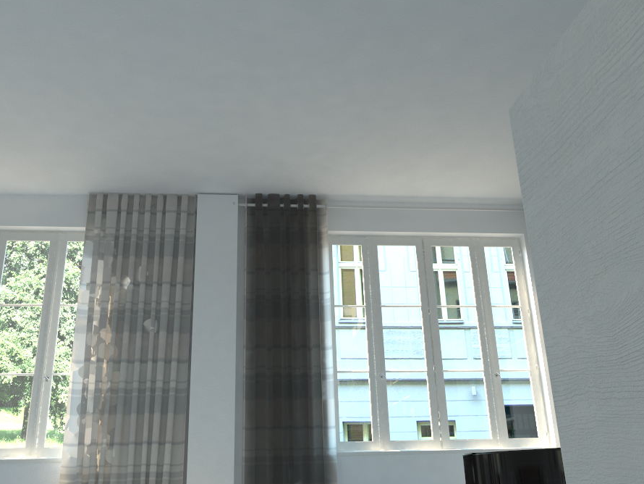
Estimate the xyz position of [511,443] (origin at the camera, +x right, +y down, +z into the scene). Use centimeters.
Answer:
(168, 178, 571)

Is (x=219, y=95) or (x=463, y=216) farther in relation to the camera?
(x=463, y=216)

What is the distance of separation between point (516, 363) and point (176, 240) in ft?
10.9

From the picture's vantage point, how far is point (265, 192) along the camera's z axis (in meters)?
5.98

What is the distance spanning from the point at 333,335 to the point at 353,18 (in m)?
3.00

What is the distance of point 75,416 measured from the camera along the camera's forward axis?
5.17 m

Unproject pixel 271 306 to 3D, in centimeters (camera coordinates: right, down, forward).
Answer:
(-44, 57, 564)

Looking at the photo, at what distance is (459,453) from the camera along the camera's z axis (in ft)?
18.1

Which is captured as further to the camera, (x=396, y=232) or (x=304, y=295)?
(x=396, y=232)

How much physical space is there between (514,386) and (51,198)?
458 cm

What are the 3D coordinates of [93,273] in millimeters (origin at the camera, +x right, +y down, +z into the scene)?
(-1998, 276, 5568)

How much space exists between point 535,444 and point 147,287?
146 inches

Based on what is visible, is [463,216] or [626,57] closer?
[626,57]

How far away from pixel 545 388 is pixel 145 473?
355 cm

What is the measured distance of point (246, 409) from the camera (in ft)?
17.7

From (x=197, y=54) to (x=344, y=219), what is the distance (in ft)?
8.33

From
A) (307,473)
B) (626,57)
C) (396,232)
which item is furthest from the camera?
(396,232)

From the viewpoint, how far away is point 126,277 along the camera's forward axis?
5.67 metres

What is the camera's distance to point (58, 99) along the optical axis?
14.6 ft

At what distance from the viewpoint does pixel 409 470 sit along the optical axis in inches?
214

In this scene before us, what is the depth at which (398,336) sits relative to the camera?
5927mm

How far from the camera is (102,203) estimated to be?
5.83 metres

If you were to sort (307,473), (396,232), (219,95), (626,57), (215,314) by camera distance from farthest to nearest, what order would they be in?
(396,232)
(215,314)
(307,473)
(219,95)
(626,57)
